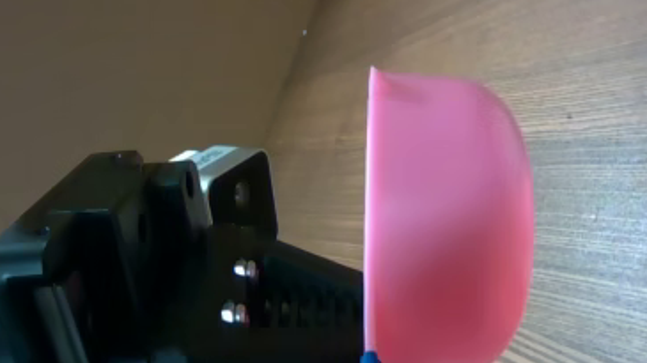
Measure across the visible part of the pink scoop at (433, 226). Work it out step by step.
Real span ~ 3.5 cm
Endpoints: (365, 225), (531, 229)
Span in pixels = sqrt((531 - 365)**2 + (229 - 225)**2) = 166 px
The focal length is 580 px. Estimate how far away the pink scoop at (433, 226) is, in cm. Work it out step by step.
Distance = focal length * real span / span in pixels = 580 * 3.5 / 166 = 12.2 cm
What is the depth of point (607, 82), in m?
0.34
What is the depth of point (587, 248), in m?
0.31
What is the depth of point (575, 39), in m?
0.38
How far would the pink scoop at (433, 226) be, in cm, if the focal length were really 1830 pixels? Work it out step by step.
Distance = focal length * real span / span in pixels = 1830 * 3.5 / 166 = 38.6 cm
